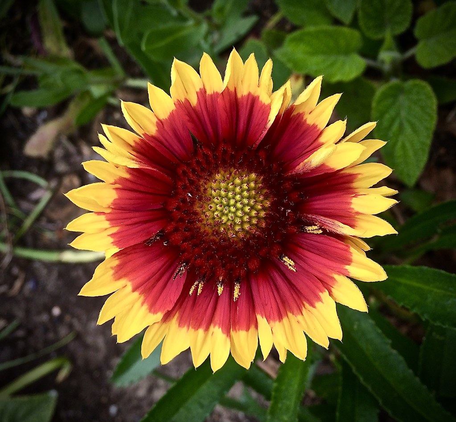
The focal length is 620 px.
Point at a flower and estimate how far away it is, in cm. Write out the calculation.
Location: (231, 216)
Edge pixels: (80, 291), (384, 143)
Size in the image = √((384 - 80)² + (291 - 143)²) = 338 px
Real size ≈ 6.8 cm
Distance from the camera = focal length · real size / size in the image = 620 · 6.8 / 338 = 12.5 cm
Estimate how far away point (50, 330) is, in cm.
22.3
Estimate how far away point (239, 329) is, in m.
0.126
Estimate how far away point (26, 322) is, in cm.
22.4
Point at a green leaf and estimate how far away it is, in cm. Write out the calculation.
Location: (405, 125)
Edge pixels: (404, 82), (408, 185)
Size in the image = √((408 - 404)² + (185 - 82)²) = 103 px
Real size ≈ 2.7 cm
Distance from the camera = focal length · real size / size in the image = 620 · 2.7 / 103 = 16.3 cm
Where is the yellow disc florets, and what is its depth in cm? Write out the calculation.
Location: (235, 203)
Edge pixels: (202, 193), (265, 212)
Size in the image = √((265 - 202)² + (212 - 193)²) = 66 px
Real size ≈ 1.4 cm
Distance from the camera = focal length · real size / size in the image = 620 · 1.4 / 66 = 13.2 cm
